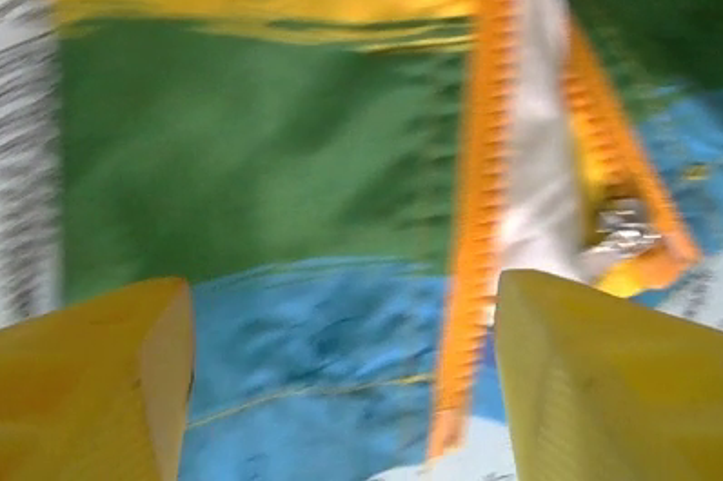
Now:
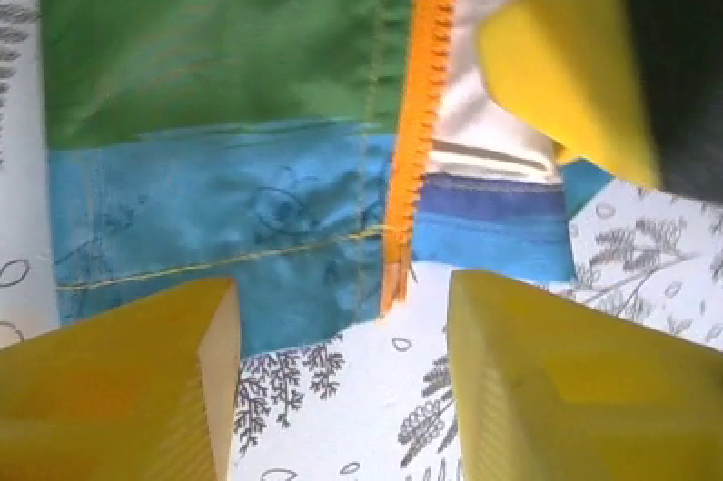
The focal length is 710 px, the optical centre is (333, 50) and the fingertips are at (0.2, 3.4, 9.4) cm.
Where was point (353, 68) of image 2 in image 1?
[399, 207]
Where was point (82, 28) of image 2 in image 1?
[111, 186]
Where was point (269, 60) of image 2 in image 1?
[305, 204]
